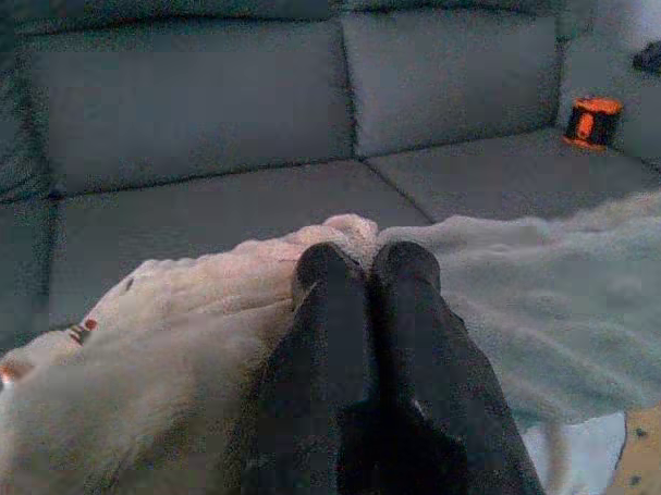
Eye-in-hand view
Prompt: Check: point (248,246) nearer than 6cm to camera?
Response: no

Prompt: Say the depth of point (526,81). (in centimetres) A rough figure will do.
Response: Approximately 100cm.

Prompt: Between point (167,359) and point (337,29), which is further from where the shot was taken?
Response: The more distant is point (337,29).

